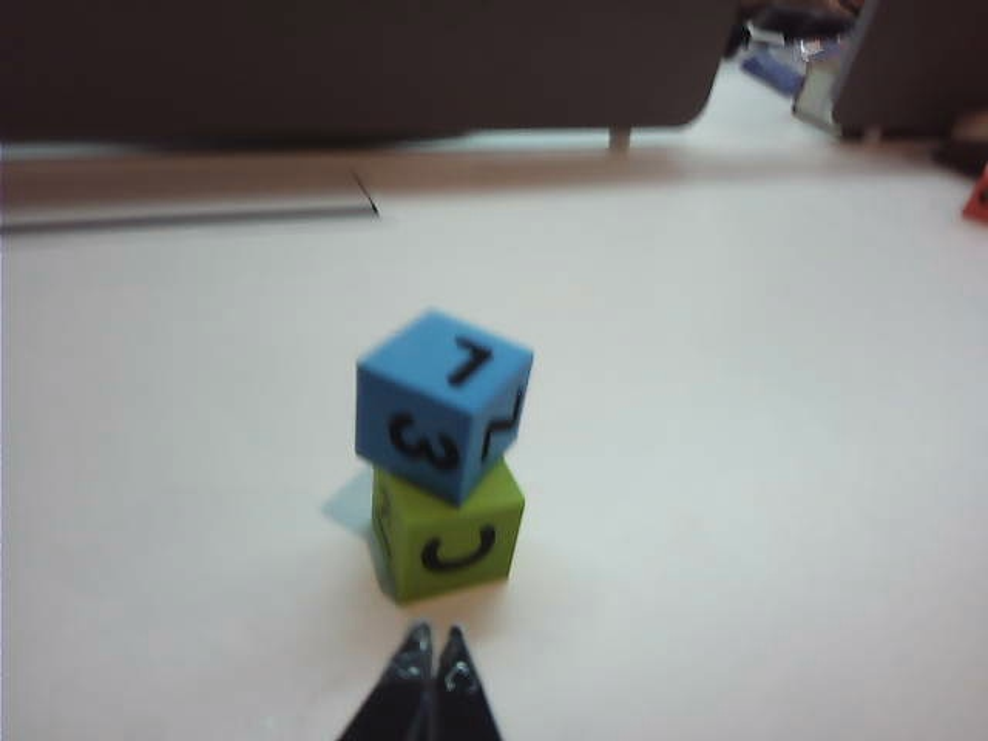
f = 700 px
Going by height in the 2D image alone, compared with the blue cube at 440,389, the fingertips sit lower.
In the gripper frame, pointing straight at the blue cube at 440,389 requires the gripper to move down.
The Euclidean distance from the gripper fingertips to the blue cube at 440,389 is 16 cm.
